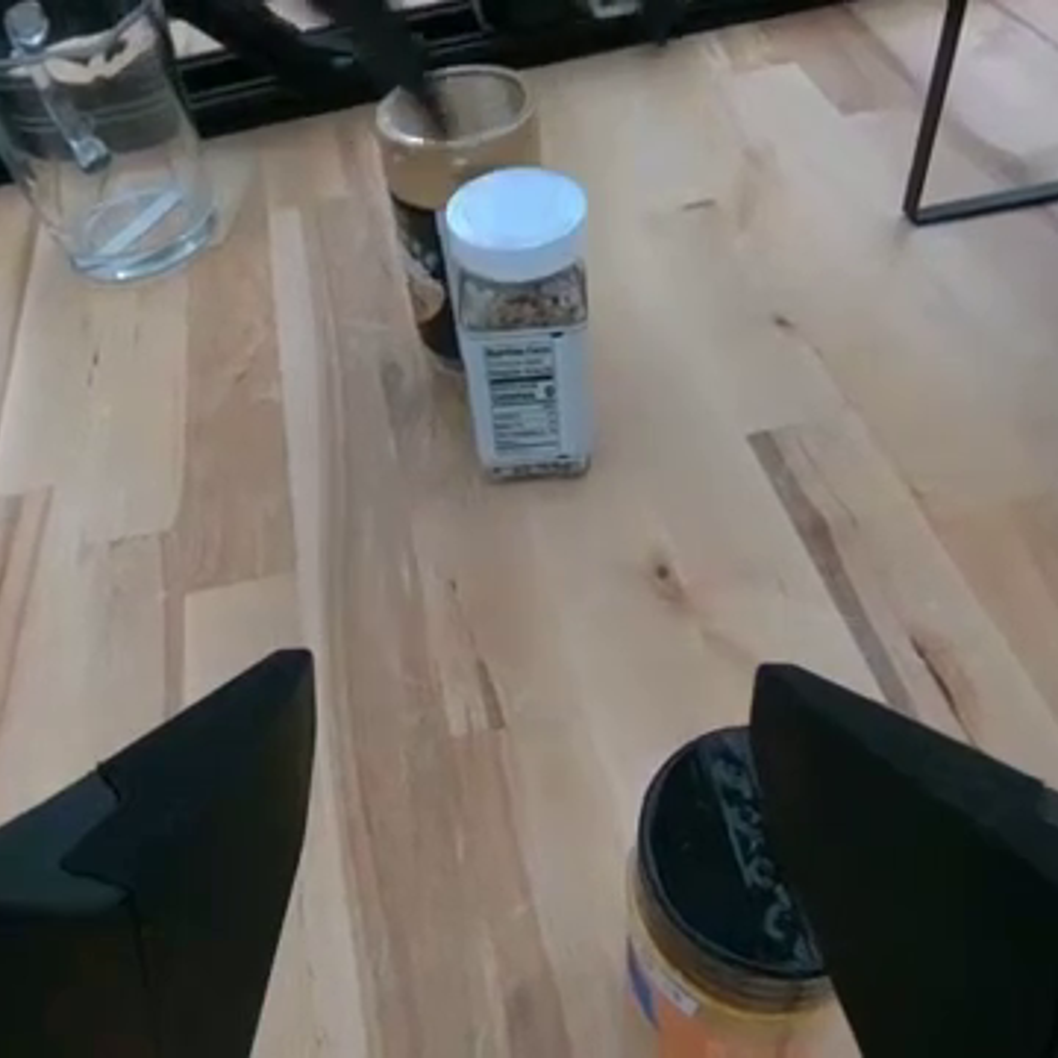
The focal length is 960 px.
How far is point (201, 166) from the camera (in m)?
0.490
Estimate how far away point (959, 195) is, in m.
0.446
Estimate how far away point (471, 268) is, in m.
0.299
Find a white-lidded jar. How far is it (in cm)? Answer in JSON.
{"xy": [518, 318], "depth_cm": 30.7}
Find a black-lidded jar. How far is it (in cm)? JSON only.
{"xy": [727, 880], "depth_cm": 16.1}
